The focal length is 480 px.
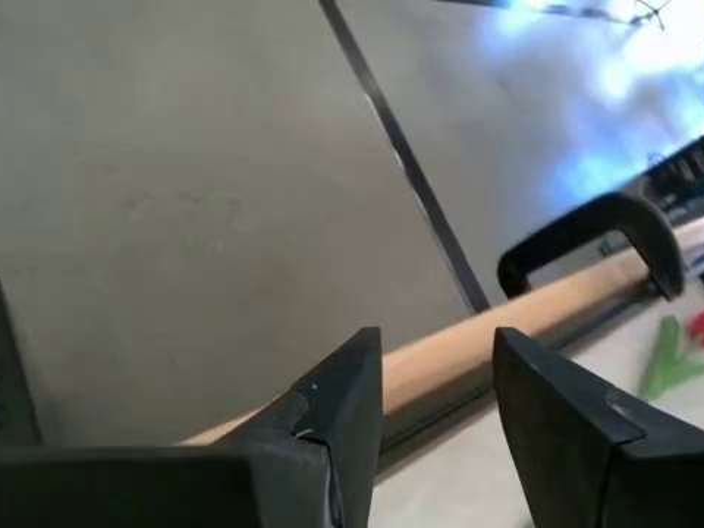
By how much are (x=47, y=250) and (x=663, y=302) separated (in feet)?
3.33

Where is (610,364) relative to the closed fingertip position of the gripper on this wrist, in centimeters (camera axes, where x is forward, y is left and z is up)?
(20.4, -15.9, -4.9)

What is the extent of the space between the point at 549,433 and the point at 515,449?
0.060ft

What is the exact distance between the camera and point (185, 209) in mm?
1095

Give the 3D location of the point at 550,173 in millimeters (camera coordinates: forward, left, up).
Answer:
(1780, -772, 351)

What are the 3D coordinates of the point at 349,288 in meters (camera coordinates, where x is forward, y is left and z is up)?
(1.185, 0.003, -0.060)

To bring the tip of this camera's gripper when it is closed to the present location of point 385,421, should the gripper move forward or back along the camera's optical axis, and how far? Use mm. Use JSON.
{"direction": "forward", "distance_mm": 107}

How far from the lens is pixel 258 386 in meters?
1.00

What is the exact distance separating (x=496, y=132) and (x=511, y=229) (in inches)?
16.44

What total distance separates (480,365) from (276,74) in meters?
1.31

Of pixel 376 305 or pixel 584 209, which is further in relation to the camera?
pixel 376 305

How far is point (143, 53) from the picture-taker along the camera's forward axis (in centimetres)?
121.8

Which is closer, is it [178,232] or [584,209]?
[584,209]

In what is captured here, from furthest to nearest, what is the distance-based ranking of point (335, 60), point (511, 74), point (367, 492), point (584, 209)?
point (511, 74)
point (335, 60)
point (584, 209)
point (367, 492)

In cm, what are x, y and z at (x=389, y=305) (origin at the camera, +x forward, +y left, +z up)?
(121.4, -9.8, -10.7)

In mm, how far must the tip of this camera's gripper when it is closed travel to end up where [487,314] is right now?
182

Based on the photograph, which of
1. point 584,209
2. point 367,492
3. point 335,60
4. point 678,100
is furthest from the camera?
point 678,100

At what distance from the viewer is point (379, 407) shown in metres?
0.09

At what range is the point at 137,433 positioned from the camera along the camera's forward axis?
88.0cm

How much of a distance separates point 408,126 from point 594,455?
155.6 centimetres

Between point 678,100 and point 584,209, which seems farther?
point 678,100

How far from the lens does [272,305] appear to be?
108.2 centimetres

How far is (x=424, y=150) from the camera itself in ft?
5.00

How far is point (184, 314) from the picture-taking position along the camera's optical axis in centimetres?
99.7

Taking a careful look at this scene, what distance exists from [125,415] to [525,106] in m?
1.77

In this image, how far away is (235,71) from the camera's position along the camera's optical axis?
131.6 cm

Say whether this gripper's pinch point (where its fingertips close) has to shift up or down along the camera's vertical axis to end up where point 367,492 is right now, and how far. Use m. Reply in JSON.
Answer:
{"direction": "down", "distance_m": 0.021}
